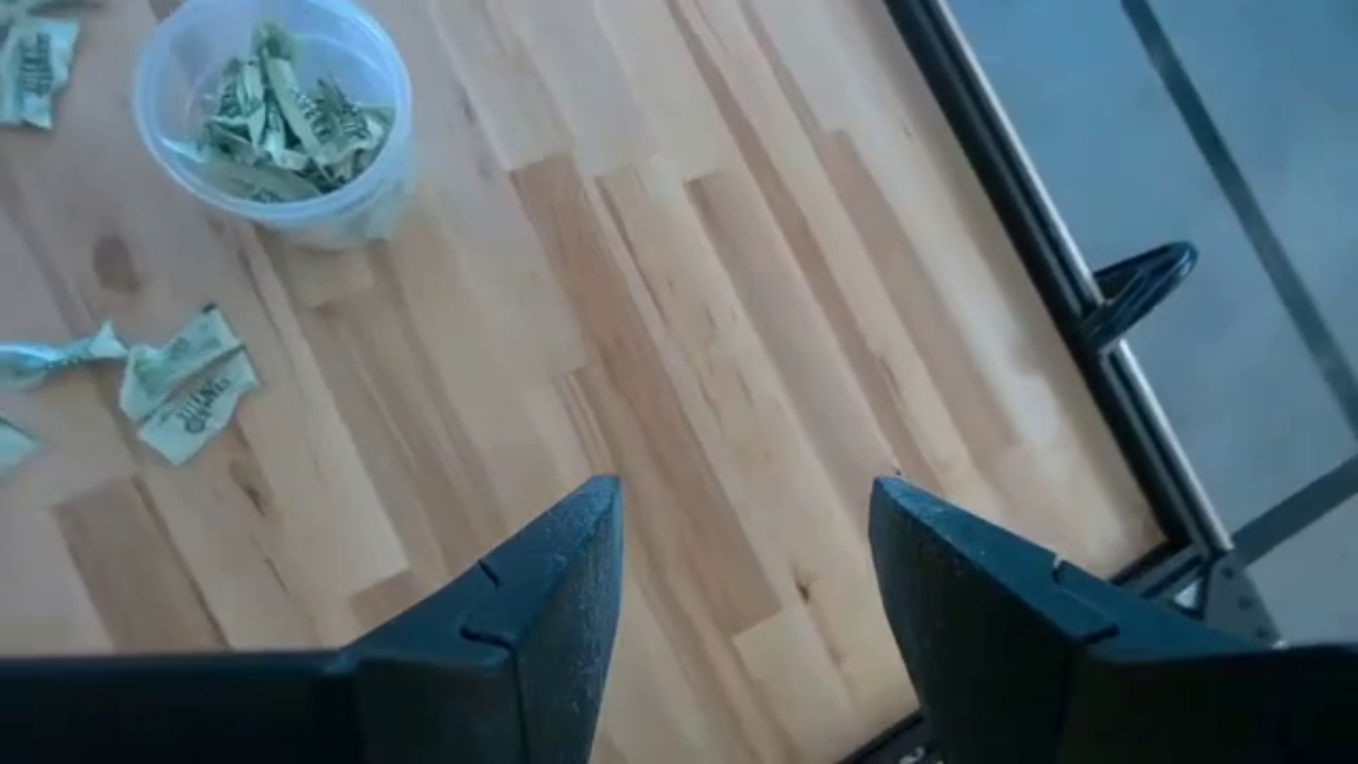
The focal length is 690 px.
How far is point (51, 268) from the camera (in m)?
0.338
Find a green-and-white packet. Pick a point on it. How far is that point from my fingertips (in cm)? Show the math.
Where the fingertips would meet: pixel (758, 501), depth ~ 10.9 cm
Green-and-white packet: pixel (181, 425), depth ~ 33.6 cm
Forward = object depth - fingertip depth = 33.6 - 10.9 = 22.7 cm
Right of the fingertips ~ -26.3 cm
Down from the fingertips ~ 0.2 cm
Total distance = sqrt(forward**2 + right**2 + down**2) = sqrt(22.7**2 + (-26.3)**2 + 0.2**2) = 34.7 cm
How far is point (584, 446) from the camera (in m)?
0.378
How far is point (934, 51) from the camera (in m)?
0.444
